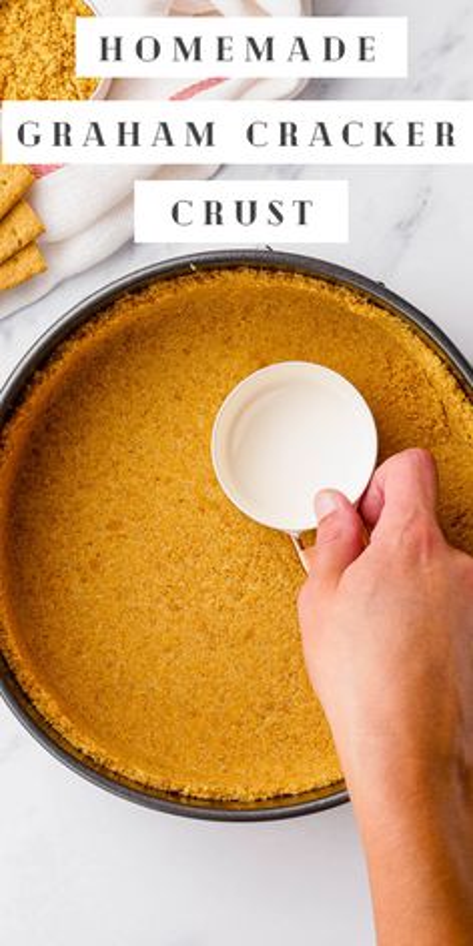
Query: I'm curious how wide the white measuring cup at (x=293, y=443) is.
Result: 6.9 centimeters
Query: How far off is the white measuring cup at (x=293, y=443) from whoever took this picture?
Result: 92.7 centimeters
